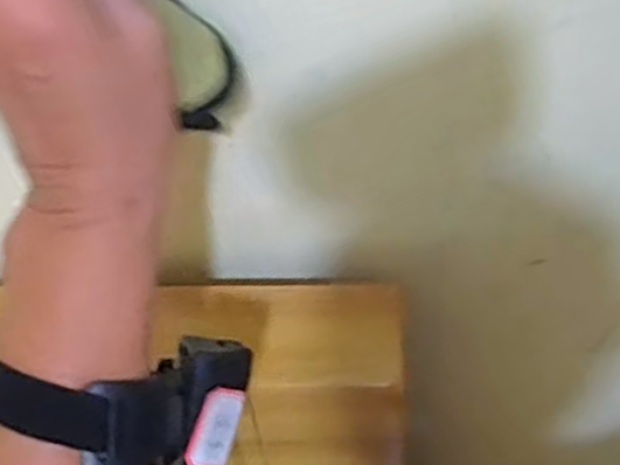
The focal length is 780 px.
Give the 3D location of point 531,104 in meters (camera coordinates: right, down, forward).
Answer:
(0.114, -0.065, 0.394)

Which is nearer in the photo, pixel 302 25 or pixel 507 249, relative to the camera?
pixel 302 25

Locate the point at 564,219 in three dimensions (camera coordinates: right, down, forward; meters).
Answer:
(0.160, -0.009, 0.480)

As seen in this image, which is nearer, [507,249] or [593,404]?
[507,249]

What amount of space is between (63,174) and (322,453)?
30.4 cm

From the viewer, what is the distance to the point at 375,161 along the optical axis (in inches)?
17.34

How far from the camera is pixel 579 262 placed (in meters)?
0.518

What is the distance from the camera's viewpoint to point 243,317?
19.79 inches

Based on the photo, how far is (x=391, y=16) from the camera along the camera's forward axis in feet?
1.169

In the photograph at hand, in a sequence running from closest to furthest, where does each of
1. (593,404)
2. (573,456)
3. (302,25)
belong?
(302,25) < (593,404) < (573,456)

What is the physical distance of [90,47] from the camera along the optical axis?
0.921ft

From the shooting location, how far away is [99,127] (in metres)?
0.291

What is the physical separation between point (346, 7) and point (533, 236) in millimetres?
218

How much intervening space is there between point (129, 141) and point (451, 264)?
28.4 cm

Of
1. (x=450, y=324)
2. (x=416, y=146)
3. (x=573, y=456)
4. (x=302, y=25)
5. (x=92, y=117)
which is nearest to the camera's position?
(x=92, y=117)

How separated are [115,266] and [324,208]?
0.656 feet

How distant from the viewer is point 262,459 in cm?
54.0

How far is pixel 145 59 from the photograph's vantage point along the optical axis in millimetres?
299

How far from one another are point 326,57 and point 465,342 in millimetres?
324

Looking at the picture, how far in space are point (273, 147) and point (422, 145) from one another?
82 millimetres

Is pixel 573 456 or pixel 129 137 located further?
pixel 573 456

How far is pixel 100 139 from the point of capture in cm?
29.3

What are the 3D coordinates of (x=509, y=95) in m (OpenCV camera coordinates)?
(0.100, -0.069, 0.389)
